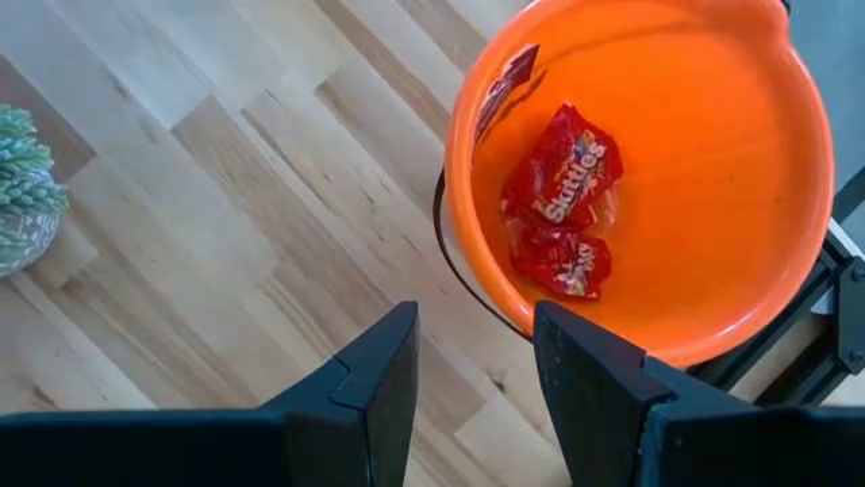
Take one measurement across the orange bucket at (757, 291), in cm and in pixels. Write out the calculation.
Real size ≈ 16.9 cm
Edge pixels: (446, 183), (833, 183)
Size in pixels = 833 − 446 = 387 px
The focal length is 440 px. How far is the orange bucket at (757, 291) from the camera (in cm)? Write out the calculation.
Depth = focal length × real size / size in pixels = 440 × 16.9 / 387 = 19.2 cm
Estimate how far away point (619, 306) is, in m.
0.238
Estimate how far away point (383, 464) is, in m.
0.069
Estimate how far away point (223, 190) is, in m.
0.298
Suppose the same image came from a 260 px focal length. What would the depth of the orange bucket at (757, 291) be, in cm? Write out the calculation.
Depth = focal length × real size / size in pixels = 260 × 16.9 / 387 = 11.4 cm
